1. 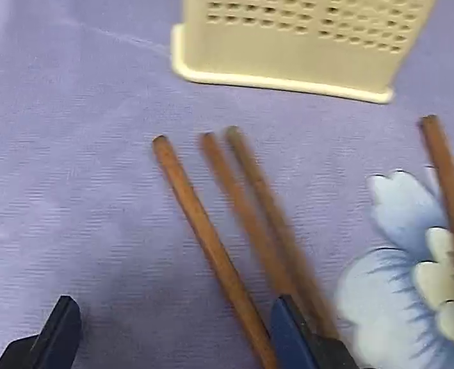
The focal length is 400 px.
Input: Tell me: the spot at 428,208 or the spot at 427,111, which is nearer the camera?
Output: spot at 428,208
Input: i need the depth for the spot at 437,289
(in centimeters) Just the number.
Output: 14.8
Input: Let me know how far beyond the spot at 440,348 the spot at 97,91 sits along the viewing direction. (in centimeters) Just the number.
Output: 5.6
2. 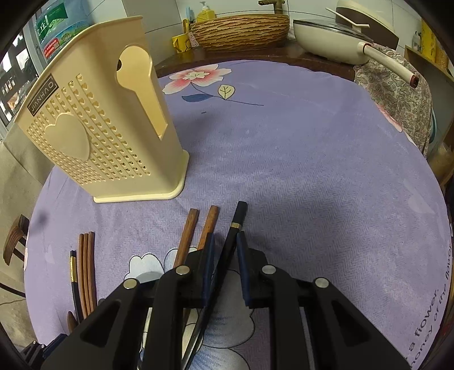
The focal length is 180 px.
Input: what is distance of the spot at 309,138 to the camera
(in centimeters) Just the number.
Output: 16.5
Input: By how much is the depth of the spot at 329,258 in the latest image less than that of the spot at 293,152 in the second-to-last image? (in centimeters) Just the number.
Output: 8.0
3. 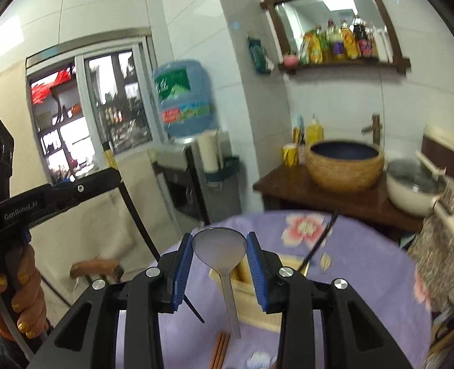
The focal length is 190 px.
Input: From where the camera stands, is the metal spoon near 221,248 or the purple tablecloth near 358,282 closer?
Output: metal spoon
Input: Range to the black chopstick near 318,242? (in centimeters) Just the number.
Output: 23.2
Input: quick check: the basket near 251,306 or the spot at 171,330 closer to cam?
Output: basket near 251,306
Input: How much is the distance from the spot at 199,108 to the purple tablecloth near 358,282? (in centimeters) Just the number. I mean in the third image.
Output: 89.5
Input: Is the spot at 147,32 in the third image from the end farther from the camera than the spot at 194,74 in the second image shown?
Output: Nope
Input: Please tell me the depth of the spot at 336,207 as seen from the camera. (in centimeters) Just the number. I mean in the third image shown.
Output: 60.6
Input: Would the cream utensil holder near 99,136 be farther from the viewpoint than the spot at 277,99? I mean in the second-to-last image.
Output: Nope
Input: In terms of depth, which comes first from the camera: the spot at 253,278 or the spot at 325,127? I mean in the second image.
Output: spot at 253,278
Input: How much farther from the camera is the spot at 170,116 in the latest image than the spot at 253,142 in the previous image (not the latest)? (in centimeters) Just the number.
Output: 64.2
